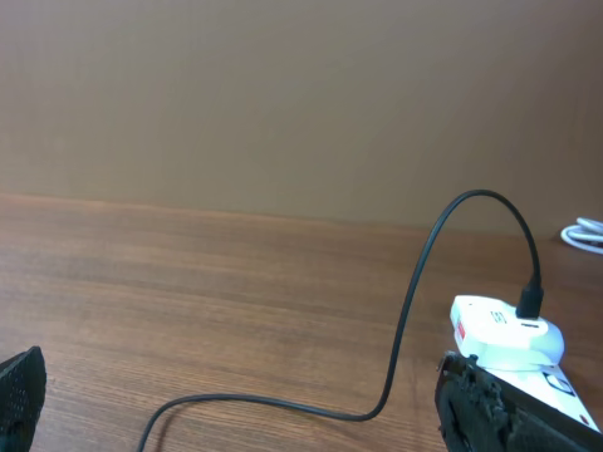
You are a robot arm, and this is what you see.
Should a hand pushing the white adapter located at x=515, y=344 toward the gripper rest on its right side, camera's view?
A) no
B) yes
B) yes
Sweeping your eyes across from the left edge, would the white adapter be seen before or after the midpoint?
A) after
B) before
A) after
